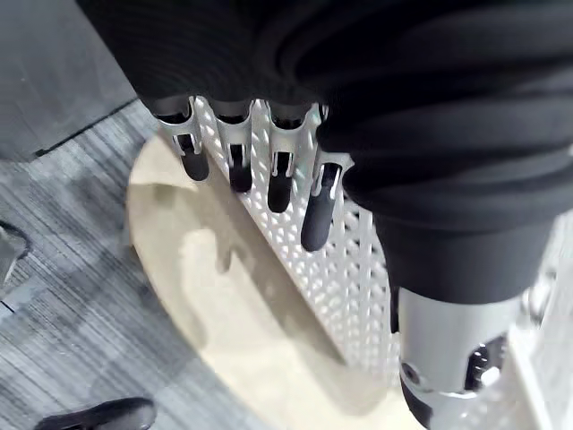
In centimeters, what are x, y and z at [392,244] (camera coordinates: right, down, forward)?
(2.2, 0.5, 6.2)

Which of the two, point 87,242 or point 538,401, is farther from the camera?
point 87,242

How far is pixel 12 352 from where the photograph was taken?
1.412 feet

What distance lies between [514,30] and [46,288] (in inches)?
24.83

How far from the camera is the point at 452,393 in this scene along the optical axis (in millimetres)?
67

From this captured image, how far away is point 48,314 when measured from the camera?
1.496 feet

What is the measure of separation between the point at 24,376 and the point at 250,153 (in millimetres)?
571

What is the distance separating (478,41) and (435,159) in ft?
0.114

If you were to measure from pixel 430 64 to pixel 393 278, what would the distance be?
4.8 centimetres

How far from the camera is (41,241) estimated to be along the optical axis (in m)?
0.459

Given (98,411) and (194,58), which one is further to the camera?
(98,411)

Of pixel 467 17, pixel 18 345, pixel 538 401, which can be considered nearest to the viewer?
pixel 467 17

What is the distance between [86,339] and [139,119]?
0.420 m

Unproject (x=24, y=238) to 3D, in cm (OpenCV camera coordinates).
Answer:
(-44.6, 2.5, 44.9)

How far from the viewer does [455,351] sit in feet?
0.183

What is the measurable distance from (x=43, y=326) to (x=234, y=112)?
57.4cm

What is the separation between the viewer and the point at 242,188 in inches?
5.87

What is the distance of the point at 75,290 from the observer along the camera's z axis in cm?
47.5

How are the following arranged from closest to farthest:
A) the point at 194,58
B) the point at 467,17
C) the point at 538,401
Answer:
1. the point at 467,17
2. the point at 194,58
3. the point at 538,401

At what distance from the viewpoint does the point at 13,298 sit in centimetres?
43.7

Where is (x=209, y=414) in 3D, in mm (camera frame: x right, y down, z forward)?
(-171, 388, 555)

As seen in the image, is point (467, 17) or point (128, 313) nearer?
point (467, 17)

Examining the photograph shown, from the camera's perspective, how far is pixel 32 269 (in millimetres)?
451
